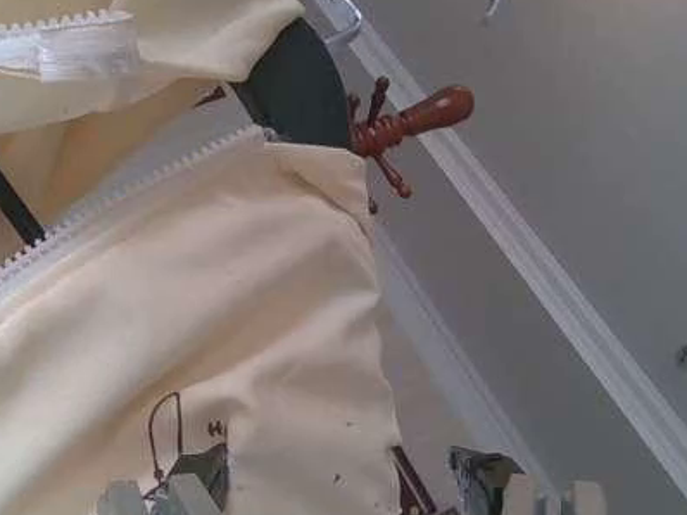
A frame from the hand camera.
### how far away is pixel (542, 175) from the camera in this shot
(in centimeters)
About 287.0 cm.

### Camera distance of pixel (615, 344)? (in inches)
About 110.5 in.

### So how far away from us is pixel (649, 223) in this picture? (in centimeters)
About 244.2 cm.

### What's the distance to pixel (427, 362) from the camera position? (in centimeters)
About 382.6 cm.

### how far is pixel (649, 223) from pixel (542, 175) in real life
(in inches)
About 21.4 in.

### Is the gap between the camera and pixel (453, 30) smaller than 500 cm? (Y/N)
Y.

